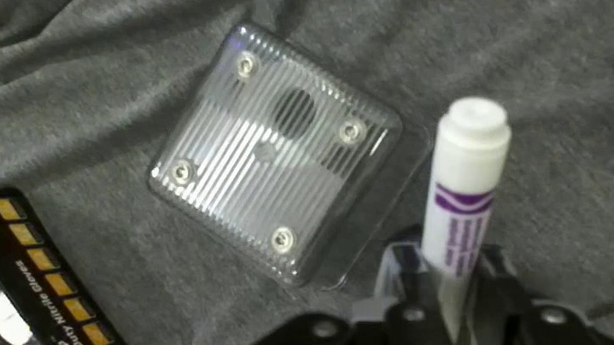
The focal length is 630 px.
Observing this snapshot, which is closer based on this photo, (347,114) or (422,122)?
(347,114)

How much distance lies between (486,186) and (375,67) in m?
0.204

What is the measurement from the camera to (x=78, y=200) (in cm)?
36.2

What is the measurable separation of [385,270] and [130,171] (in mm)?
232

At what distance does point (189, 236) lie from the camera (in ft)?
1.136

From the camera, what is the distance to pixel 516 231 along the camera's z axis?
308mm

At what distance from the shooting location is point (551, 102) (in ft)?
1.010

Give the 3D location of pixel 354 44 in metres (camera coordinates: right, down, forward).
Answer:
(0.025, -0.066, 0.331)

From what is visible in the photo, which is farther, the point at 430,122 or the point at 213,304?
the point at 213,304

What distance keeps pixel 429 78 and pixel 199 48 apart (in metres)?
0.126

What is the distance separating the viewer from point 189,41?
0.354 metres

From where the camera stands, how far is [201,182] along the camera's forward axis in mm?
263

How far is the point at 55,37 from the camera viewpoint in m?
0.358

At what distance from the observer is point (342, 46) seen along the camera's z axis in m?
0.333

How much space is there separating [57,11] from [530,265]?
0.946 feet

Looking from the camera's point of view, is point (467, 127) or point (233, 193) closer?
point (467, 127)

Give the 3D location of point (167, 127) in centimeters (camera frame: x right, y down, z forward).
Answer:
(-7.6, -2.4, 34.9)
